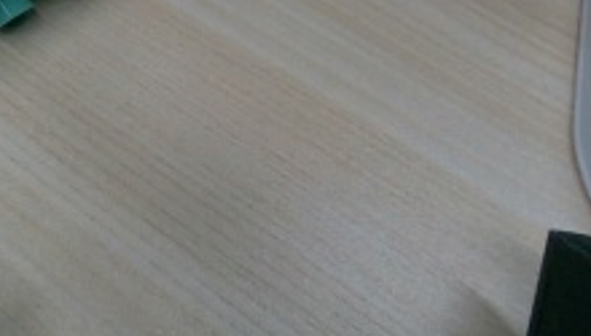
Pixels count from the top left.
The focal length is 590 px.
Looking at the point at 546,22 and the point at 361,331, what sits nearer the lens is the point at 361,331.
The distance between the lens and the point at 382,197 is 11.5 cm.
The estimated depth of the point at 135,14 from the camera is 13.0 cm.
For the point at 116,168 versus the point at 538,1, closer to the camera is the point at 116,168.
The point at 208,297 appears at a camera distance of 10.0 cm.
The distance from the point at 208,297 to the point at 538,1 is 10.4 cm.
